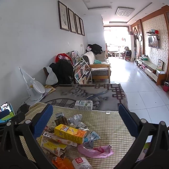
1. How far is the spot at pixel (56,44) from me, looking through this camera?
Roughly 115.1 centimeters
